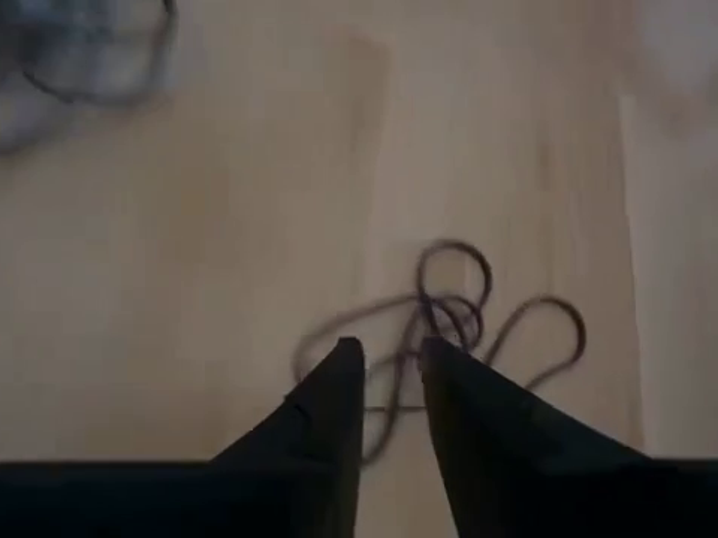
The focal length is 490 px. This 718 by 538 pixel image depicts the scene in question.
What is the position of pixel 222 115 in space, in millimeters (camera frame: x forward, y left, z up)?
(197, 56, 63)

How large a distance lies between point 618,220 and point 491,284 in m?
0.083

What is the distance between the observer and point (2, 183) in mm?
165

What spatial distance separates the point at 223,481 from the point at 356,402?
0.145ft

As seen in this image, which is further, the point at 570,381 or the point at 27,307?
the point at 570,381

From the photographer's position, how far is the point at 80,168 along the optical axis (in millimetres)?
174

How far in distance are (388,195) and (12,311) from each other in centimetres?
14.2

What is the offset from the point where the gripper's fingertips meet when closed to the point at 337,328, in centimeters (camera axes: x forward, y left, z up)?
(7.2, 1.7, -0.2)

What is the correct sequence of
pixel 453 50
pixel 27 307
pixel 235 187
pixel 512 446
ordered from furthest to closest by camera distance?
pixel 453 50 > pixel 235 187 > pixel 27 307 > pixel 512 446

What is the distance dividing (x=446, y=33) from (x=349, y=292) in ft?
0.487

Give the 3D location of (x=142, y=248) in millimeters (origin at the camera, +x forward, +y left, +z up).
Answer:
(171, 77, 7)

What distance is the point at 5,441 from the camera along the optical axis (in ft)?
0.467

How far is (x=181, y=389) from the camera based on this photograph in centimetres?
16.0

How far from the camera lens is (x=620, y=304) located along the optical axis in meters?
0.221

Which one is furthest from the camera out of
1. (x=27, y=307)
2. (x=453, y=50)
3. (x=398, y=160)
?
(x=453, y=50)

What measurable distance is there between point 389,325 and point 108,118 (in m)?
0.134

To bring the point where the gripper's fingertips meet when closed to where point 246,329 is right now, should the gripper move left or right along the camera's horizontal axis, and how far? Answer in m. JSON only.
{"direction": "left", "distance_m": 0.049}

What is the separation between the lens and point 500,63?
0.816 feet

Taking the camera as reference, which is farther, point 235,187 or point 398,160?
point 398,160

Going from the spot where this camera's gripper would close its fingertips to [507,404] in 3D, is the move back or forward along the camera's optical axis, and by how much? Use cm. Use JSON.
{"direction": "back", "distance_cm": 3.7}

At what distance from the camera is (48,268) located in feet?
0.527

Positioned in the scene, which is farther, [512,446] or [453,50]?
[453,50]

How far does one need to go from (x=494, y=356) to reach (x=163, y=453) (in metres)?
0.127

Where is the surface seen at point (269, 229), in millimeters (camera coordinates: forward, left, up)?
(187, 34, 15)

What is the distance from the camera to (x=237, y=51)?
208mm

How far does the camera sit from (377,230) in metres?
0.199

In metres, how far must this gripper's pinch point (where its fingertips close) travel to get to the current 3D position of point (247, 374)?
0.077
